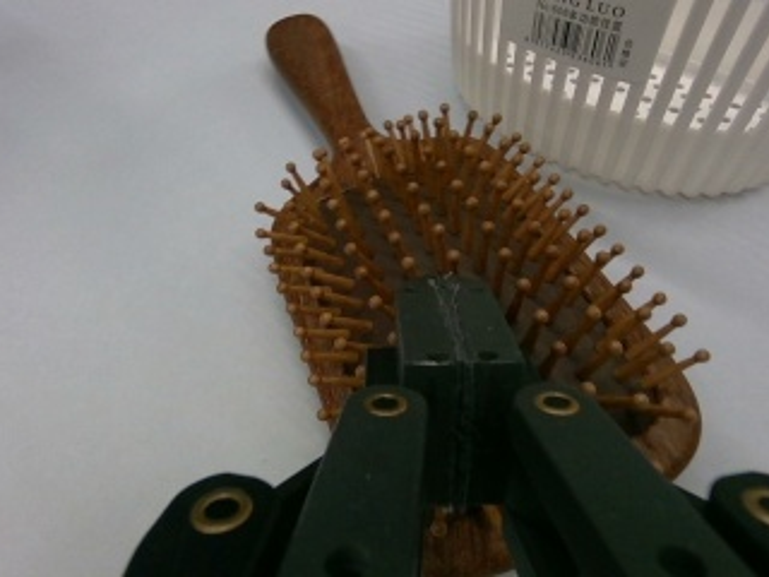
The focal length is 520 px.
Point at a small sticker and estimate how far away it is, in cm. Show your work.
Pixel: (601, 34)
Edge pixels: (515, 42), (659, 42)
Apparent size = 659 - 515 = 144 px
Actual size ~ 4.4 cm
Depth = focal length * actual size / apparent size = 520 * 4.4 / 144 = 15.9 cm
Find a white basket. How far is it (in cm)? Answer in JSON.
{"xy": [767, 66], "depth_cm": 13.8}
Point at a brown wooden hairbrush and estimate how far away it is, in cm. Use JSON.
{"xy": [426, 200], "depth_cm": 16.6}
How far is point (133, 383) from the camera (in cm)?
15.1
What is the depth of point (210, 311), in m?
0.165
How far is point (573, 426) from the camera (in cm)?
6.5
